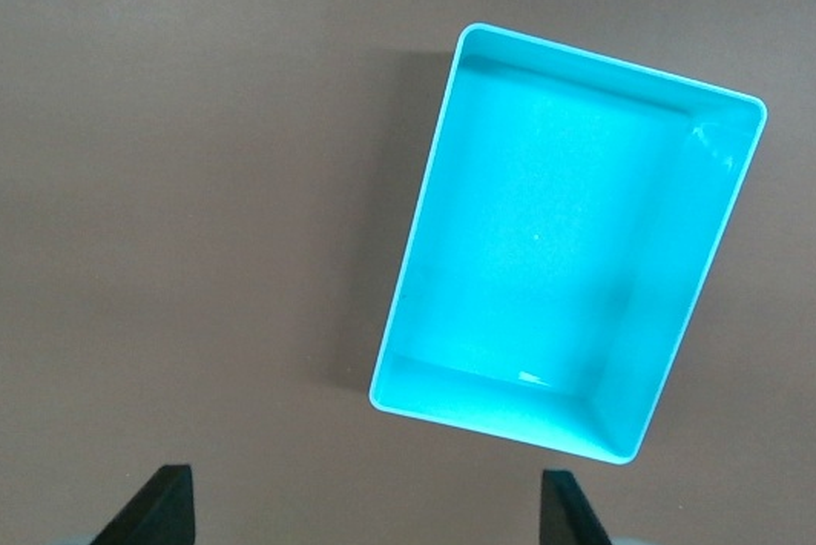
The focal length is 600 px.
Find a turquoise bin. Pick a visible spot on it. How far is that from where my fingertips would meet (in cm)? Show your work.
Where the fingertips would meet: pixel (372, 482), depth ≈ 16.4 cm
Turquoise bin: pixel (586, 172), depth ≈ 55.2 cm
Forward = object depth - fingertip depth = 55.2 - 16.4 = 38.8 cm
Right of the fingertips ≈ 17.4 cm
Down from the fingertips ≈ -14.7 cm
Straight-line distance = √(forward² + right² + down²) = √(38.8² + 17.4² + (-14.7)²) = 45.0 cm
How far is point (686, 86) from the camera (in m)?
0.44
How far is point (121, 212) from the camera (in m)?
0.57
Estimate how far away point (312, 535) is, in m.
0.66
